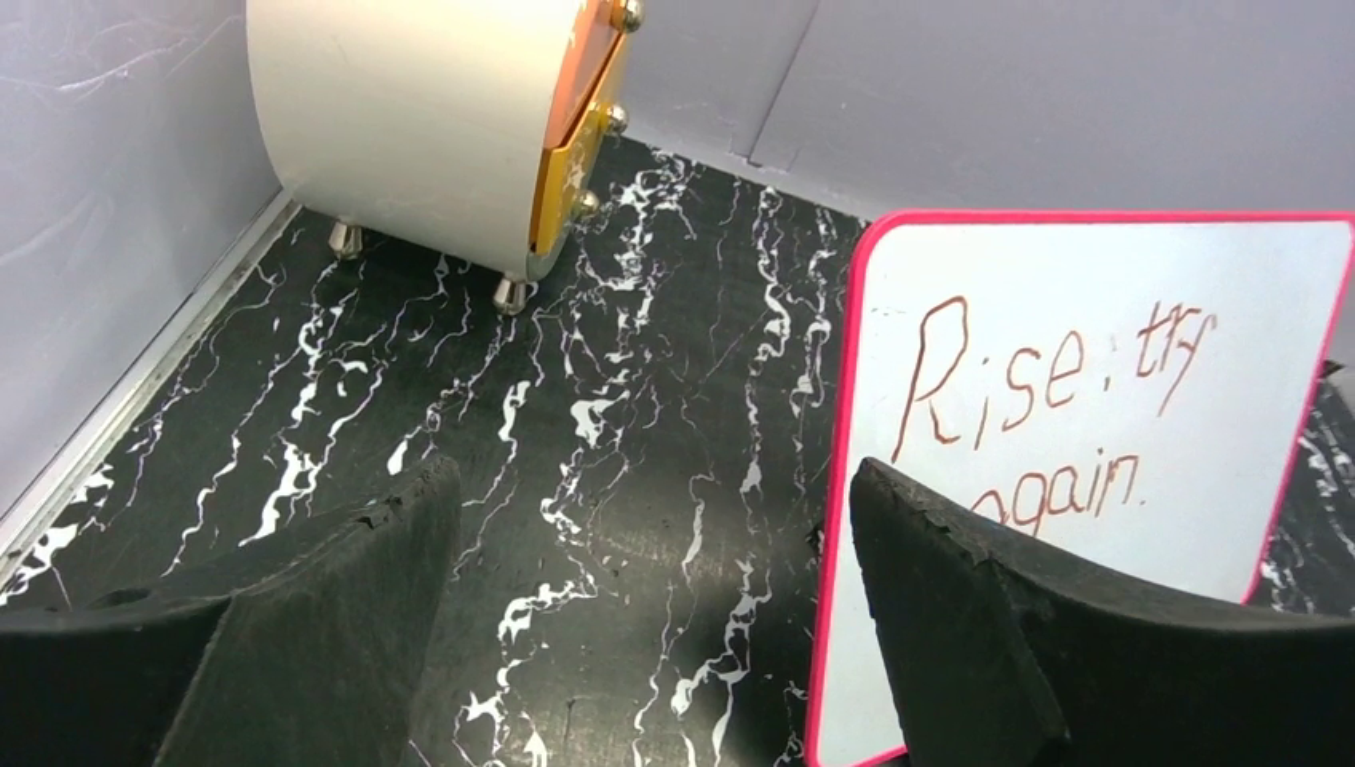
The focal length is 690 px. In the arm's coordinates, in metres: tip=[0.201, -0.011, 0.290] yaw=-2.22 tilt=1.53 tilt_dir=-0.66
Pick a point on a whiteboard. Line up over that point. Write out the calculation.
Whiteboard: at (1084, 350)
Spot straight below the gripper: (512, 730)
Gap right in the image ≈ 0.254 m
Gap up in the image ≈ 0.160 m
Image right, in the arm's axes = (cos(yaw), sin(yaw)) = (cos(-2.22), sin(-2.22)) = (-0.605, -0.797)
Image up, in the arm's axes = (-sin(yaw), cos(yaw)) = (0.797, -0.605)
Move = gap right × image right + gap up × image up = 0.254 × (-0.605, -0.797) + 0.160 × (0.797, -0.605) = (-0.026, -0.299) m
New position = tip + move = (0.201, -0.011) + (-0.026, -0.299) = (0.175, -0.310) m
Length of the move = √((-0.026)² + (-0.299)²) = 0.300 m
Lined up to begin with (within 0.02 m)? 0.300 ≥ 0.02, so no
